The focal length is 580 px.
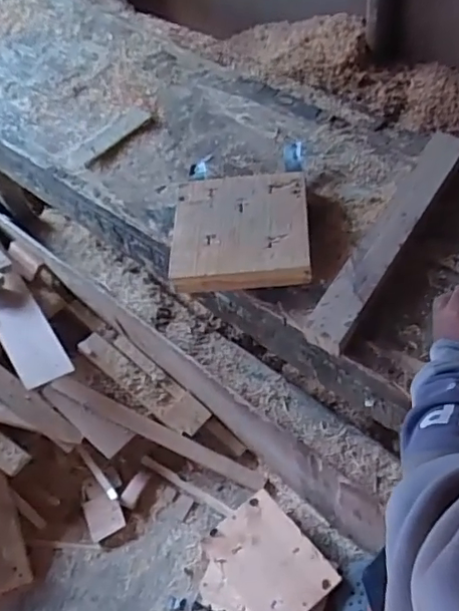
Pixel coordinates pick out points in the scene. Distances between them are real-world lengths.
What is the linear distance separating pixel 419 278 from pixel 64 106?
774 mm

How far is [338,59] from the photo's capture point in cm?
142.7

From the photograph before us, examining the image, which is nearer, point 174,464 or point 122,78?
point 122,78

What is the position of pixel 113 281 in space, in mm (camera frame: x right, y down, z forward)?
(-267, -52, 1404)

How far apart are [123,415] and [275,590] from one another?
0.563m

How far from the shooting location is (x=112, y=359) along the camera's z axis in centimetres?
149.5

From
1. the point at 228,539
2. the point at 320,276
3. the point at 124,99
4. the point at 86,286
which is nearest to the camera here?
the point at 320,276

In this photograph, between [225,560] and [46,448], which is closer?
[225,560]

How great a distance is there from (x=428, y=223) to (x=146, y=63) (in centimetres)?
70.0

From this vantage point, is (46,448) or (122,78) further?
(46,448)

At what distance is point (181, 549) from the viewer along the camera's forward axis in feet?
4.444

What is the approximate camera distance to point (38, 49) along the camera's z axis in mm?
1312

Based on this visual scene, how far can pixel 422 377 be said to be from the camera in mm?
540

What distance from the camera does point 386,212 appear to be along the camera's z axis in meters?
0.888

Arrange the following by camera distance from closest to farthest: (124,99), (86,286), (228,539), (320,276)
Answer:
(320,276) → (124,99) → (228,539) → (86,286)

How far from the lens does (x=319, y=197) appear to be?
961 mm

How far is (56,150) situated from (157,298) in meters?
0.382

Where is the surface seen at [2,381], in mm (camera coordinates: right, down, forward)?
(-541, 188, 1444)

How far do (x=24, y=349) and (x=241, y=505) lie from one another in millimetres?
632

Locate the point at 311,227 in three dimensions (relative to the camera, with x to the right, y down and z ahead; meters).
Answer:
(0.133, -0.123, 0.928)

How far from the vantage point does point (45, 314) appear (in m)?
1.526

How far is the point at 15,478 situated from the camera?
4.697ft

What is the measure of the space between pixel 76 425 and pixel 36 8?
95.6 cm
